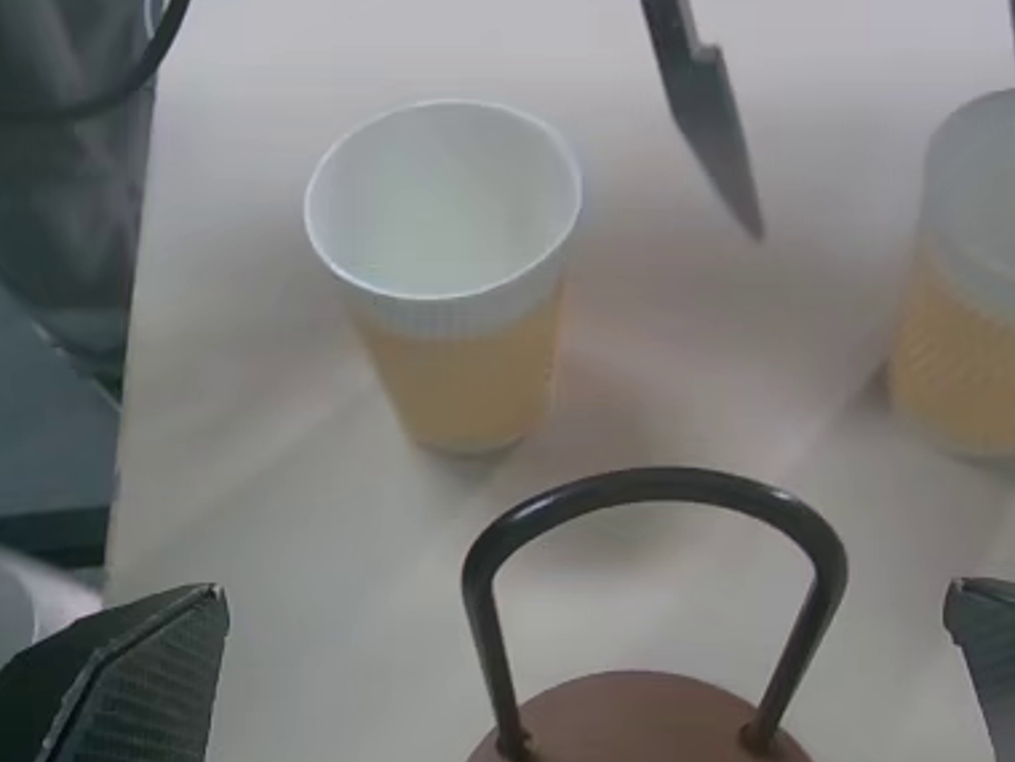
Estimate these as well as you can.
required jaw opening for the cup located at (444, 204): 6 cm.
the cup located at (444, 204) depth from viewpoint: 30 cm.
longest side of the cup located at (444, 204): 9 cm.
